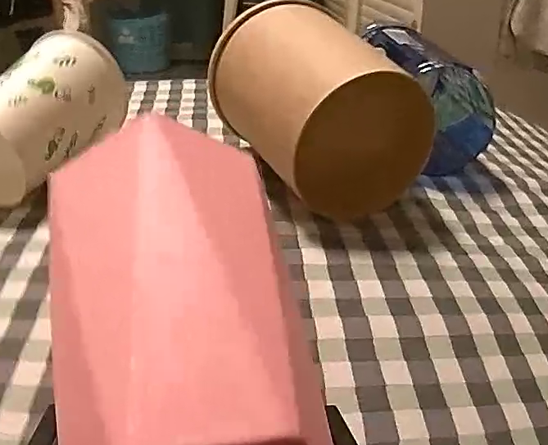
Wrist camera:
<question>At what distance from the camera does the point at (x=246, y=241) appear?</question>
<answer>10.8 cm</answer>
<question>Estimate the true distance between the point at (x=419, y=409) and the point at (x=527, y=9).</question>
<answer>116.2 cm</answer>
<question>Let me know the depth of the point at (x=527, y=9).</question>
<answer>99.1 cm</answer>
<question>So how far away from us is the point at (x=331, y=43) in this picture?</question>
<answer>20.8 cm</answer>
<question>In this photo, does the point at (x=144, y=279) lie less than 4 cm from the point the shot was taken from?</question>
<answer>no</answer>
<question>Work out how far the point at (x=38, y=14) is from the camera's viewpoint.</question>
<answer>150.5 cm</answer>
